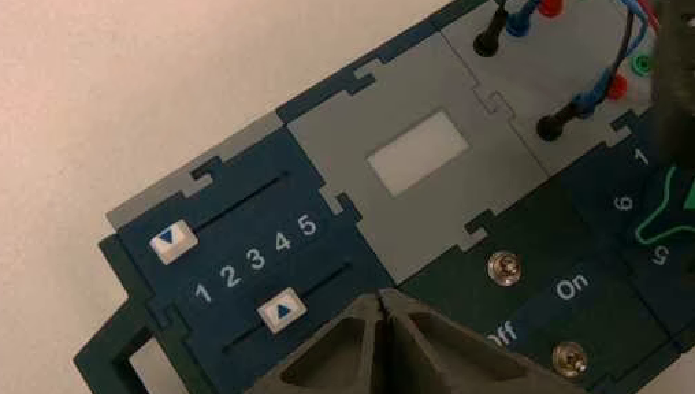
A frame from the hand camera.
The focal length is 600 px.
1. depth from camera for the spot at [248, 138]
11.9 in
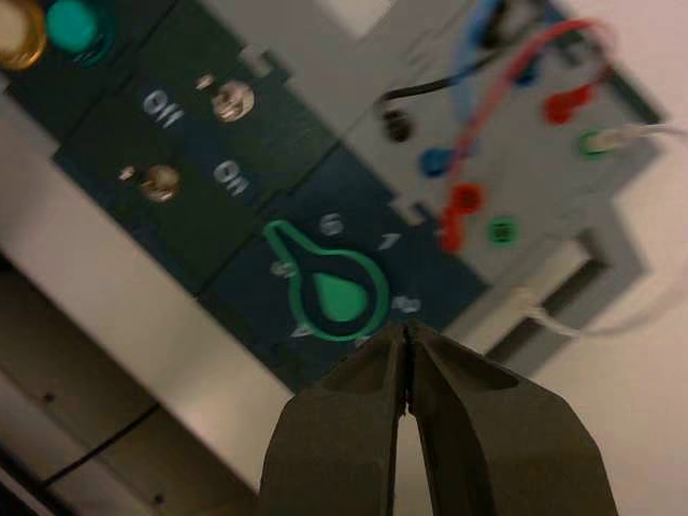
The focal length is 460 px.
2. depth from camera for the spot at [242, 319]
9.2 in
